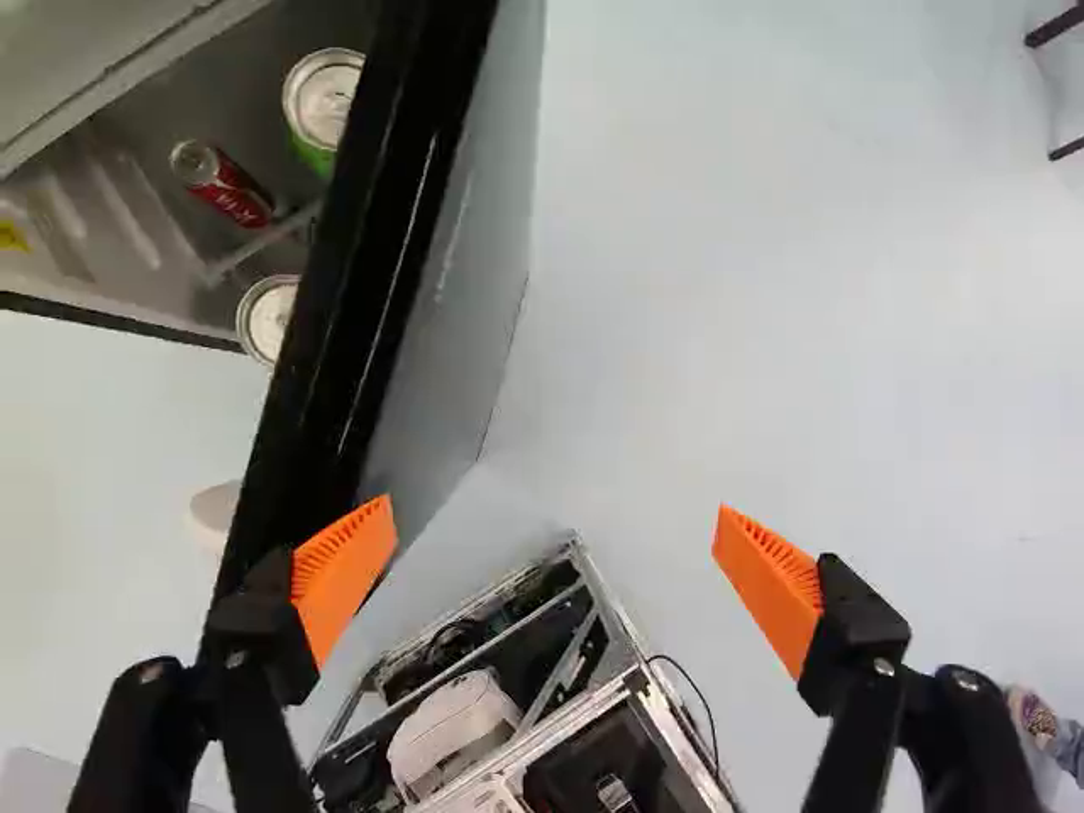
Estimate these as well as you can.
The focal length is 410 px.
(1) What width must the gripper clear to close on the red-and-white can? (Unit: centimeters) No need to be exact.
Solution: 5
